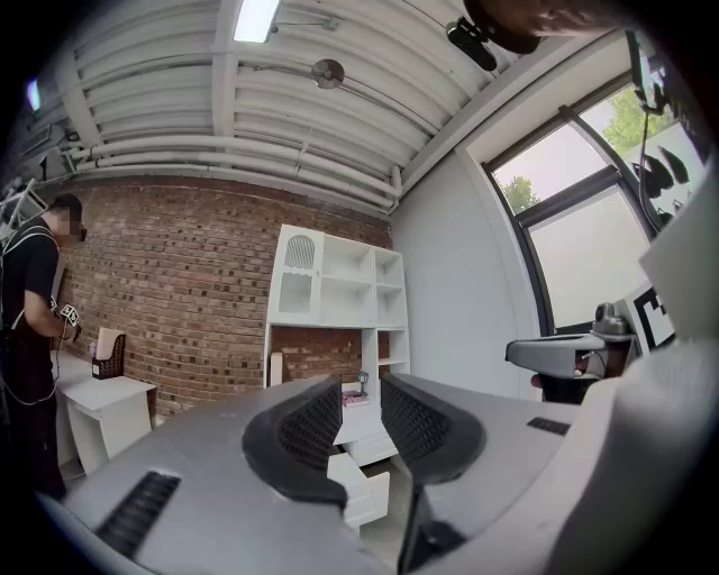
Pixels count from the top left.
more remote of the point at x=328, y=340 and the point at x=312, y=199 - the point at x=312, y=199
the point at x=288, y=231 vs the point at x=349, y=413 farther - the point at x=288, y=231
nearer of the point at x=257, y=152 and the point at x=516, y=264 - the point at x=516, y=264
